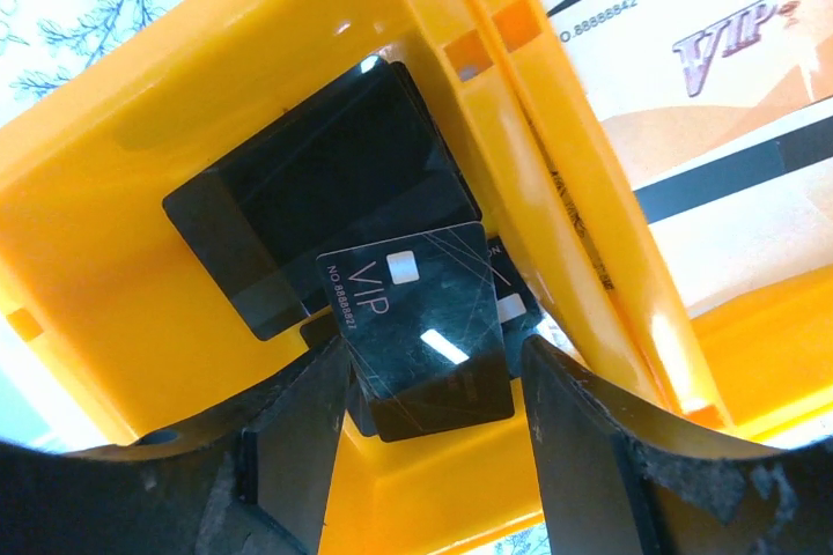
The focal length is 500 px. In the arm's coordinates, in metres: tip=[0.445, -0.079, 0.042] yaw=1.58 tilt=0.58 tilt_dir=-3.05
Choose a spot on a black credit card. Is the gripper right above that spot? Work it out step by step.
Black credit card: pixel (408, 283)
Where the gripper would land: (434, 339)
Gap right in the picture ~ -0.008 m
Gap up in the picture ~ 0.017 m
Picture right, in the arm's axes = (cos(yaw), sin(yaw)) = (cos(1.58), sin(1.58)) = (-0.009, 1.000)
Picture up, in the arm's axes = (-sin(yaw), cos(yaw)) = (-1.000, -0.009)
Move = gap right * picture right + gap up * picture up = -0.008 * (-0.009, 1.000) + 0.017 * (-1.000, -0.009) = (-0.017, -0.008) m
Target = tip + move = (0.445, -0.079) + (-0.017, -0.008) = (0.428, -0.087) m
Distance to move = sqrt((-0.017)**2 + (-0.008)**2) = 0.019 m
Lined up (within 0.02 m)? 0.019 < 0.02, so yes
